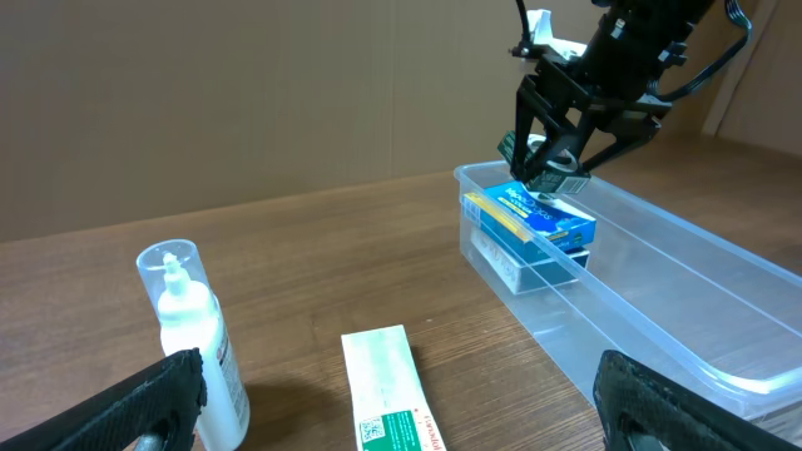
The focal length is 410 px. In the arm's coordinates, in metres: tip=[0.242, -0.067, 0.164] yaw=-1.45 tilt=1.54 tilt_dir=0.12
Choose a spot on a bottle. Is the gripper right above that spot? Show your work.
Bottle: pixel (168, 262)
Where the gripper would land: below the image
Offset right in the image: about -0.120 m
Offset up in the image: about 0.106 m
Image right, in the arm's axes = (cos(yaw), sin(yaw)) = (cos(-1.45), sin(-1.45)) = (0.121, -0.993)
Image up, in the arm's axes = (-sin(yaw), cos(yaw)) = (0.993, 0.121)
Move = offset right * image right + offset up * image up = -0.120 * (0.121, -0.993) + 0.106 * (0.993, 0.121) = (0.091, 0.132) m
Target = tip + move = (0.242, -0.067) + (0.091, 0.132) = (0.333, 0.065) m
Distance to move = sqrt(0.091^2 + 0.132^2) = 0.160 m
Lined up (within 0.02 m)? 0.160 >= 0.02, so no
